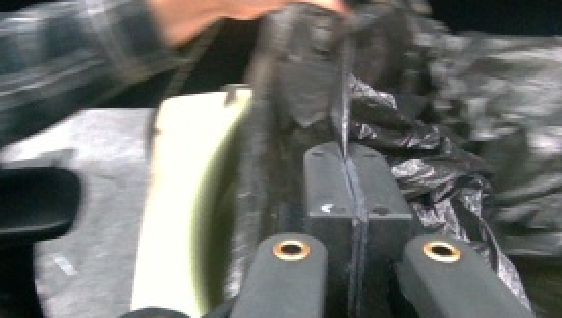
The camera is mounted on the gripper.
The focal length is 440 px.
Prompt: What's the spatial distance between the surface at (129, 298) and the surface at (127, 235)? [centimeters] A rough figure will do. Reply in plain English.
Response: approx 21cm

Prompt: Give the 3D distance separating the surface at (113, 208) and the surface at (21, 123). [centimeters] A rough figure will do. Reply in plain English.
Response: I get 106cm.

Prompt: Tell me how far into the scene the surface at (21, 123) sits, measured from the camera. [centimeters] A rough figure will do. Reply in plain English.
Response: 36cm or so.

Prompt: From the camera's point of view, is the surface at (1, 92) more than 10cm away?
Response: yes

